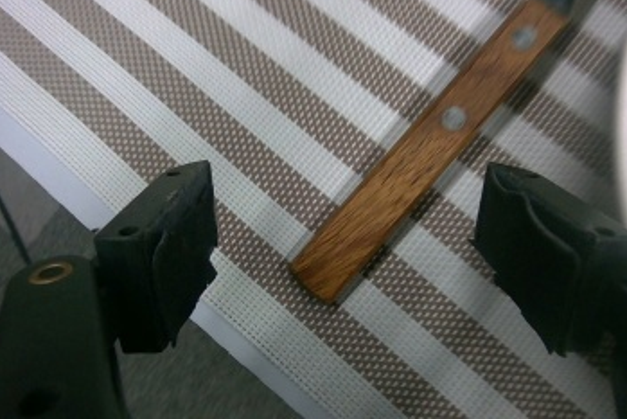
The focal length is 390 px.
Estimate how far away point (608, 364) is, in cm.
10.7
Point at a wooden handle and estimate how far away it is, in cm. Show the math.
Location: (351, 234)
Opposite edges: (409, 129), (448, 163)
Size in the image = sqrt((448 - 409)**2 + (163 - 129)**2) = 52 px
True size ~ 1.4 cm
Depth = focal length * true size / size in the image = 390 * 1.4 / 52 = 10.5 cm
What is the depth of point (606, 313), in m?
0.073
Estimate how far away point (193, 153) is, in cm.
12.5
